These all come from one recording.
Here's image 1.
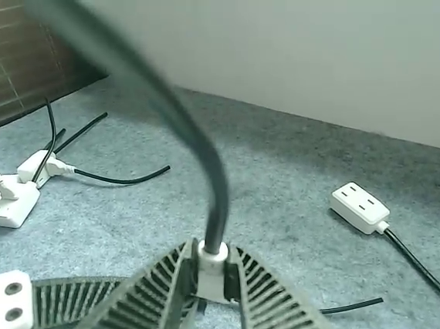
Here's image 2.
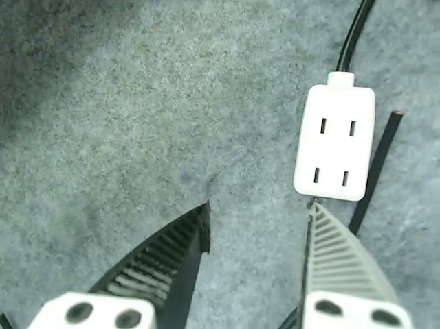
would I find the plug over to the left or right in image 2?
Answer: Right
